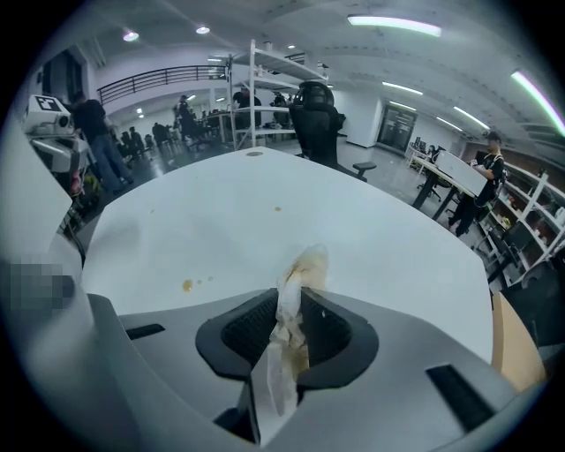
1. Between the spot at pixel <276, 218> and the tissue near <297, 274>, which is at greater depth?
A) the tissue near <297, 274> B) the spot at pixel <276, 218>
B
2. closer to camera: the spot at pixel <264, 172> or the spot at pixel <297, 108>?
A) the spot at pixel <264, 172> B) the spot at pixel <297, 108>
A
3. Looking at this photo, what's the depth of the spot at pixel <245, 316>?
A) 47 millimeters B) 69 millimeters
B
